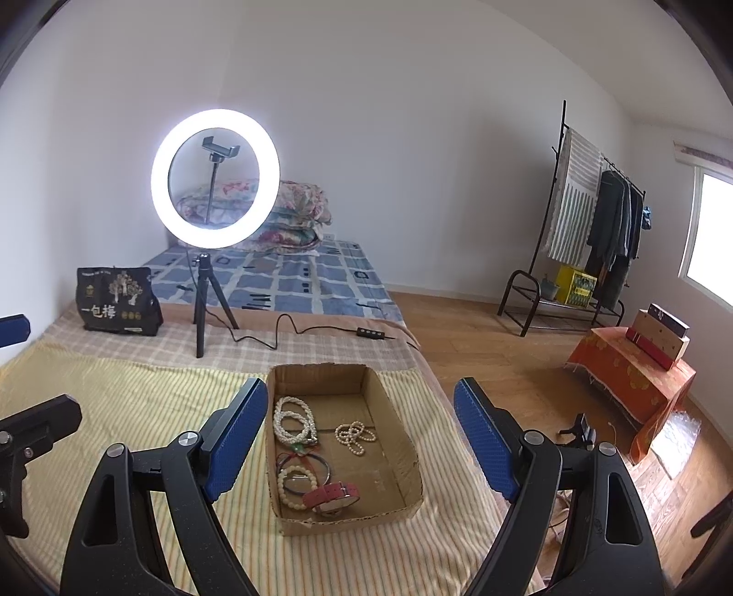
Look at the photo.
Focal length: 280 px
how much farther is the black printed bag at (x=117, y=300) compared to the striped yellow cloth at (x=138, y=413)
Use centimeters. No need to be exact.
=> 14 centimeters
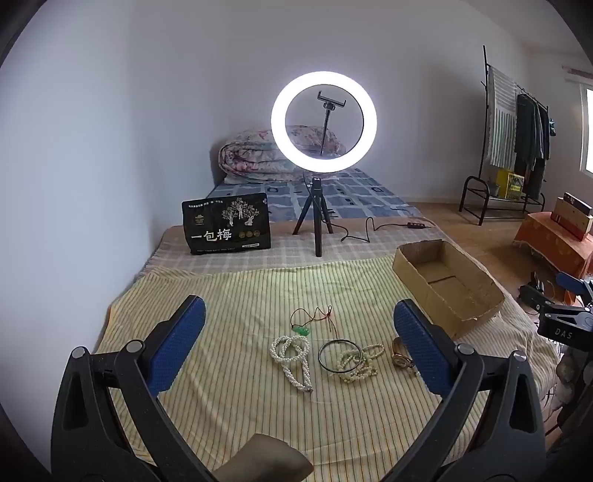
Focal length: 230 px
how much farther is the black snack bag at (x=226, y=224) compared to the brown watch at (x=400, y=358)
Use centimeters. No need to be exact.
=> 28 centimeters
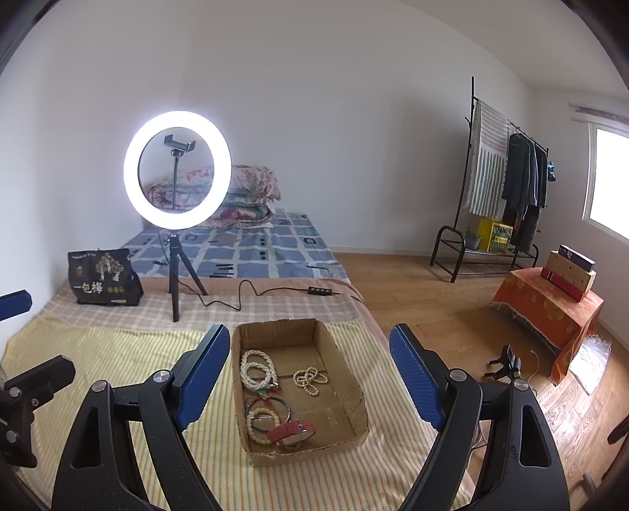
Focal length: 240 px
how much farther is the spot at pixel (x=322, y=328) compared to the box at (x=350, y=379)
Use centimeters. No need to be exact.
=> 11 centimeters
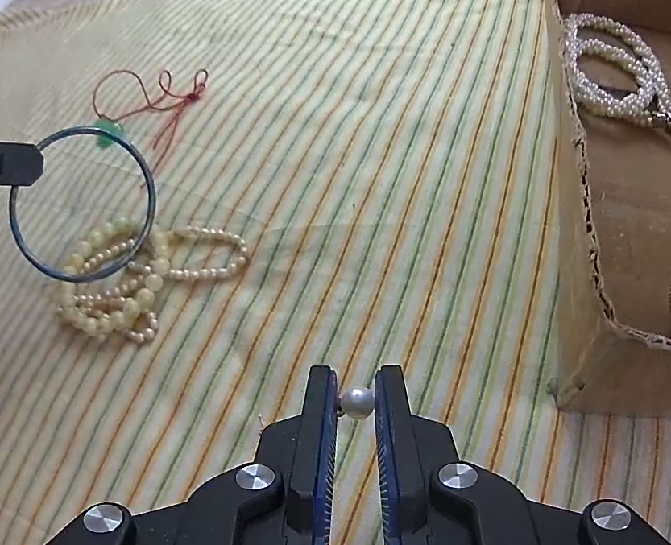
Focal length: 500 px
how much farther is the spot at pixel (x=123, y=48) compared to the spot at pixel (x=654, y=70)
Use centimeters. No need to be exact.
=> 13 centimeters
